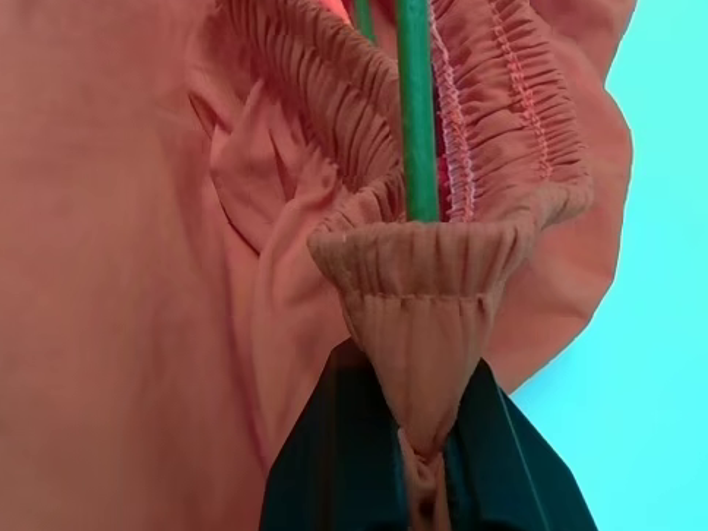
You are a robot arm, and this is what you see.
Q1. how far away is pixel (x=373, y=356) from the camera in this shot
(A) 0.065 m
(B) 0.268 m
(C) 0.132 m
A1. (A)

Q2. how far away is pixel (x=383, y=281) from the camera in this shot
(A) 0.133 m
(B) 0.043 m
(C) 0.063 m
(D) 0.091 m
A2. (C)

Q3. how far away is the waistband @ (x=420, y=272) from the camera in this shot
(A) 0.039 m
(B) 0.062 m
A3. (B)

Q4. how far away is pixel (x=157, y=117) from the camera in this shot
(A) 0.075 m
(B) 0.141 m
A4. (B)

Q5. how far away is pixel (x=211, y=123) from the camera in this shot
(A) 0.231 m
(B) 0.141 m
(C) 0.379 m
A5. (B)

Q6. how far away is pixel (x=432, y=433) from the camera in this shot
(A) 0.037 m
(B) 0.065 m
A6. (B)

